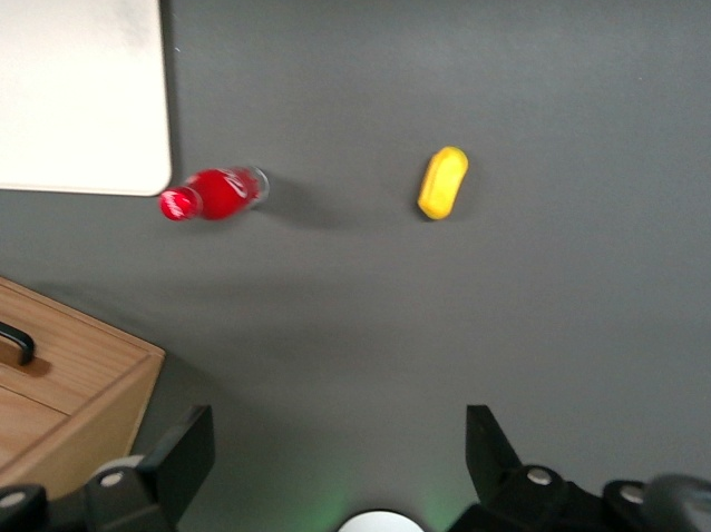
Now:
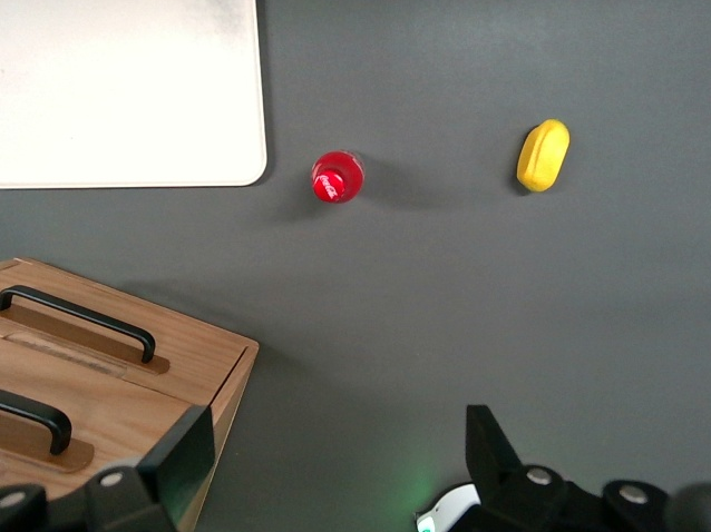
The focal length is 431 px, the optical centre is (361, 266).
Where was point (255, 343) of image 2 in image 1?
[162, 352]
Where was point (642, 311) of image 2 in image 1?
[554, 347]
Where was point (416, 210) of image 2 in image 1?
[319, 230]
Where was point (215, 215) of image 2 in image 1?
[124, 223]
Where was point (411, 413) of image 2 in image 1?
[317, 434]
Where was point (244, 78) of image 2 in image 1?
[151, 91]
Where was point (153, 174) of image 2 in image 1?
[64, 179]
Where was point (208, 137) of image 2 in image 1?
[117, 146]
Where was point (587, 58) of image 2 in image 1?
[493, 86]
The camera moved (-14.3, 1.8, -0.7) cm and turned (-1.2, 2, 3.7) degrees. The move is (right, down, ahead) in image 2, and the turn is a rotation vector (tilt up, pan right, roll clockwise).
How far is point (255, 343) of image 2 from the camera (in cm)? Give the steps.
Same point in image 1: (162, 352)
Lens distortion: small
Without the rotation = (162, 352) rotated by (1.2, -2, -3.7) degrees = (150, 357)
Shift in x = 150 - 255 = -105 px
Pixels from centre = 150 - 361 = -211 px
Depth = (focal length × move right - pixels from centre × move ahead) / shift = (431 × (-14.3) - (-211) × (-0.7)) / (-105) = (-6163.3 - 147.7) / (-105) = -6311 / (-105) = 60.1 cm
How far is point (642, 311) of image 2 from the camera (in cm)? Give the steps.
Same point in image 1: (554, 347)
Lens distortion: small
Without the rotation = (554, 347) rotated by (1.2, -2, -3.7) degrees = (540, 325)
Shift in x = 540 - 642 = -102 px
Pixels from centre = 540 - 361 = 179 px
Depth = (focal length × move right - pixels from centre × move ahead) / shift = (431 × (-14.3) - 179 × (-0.7)) / (-102) = (-6163.3 - (-125.3)) / (-102) = -6038 / (-102) = 59.2 cm
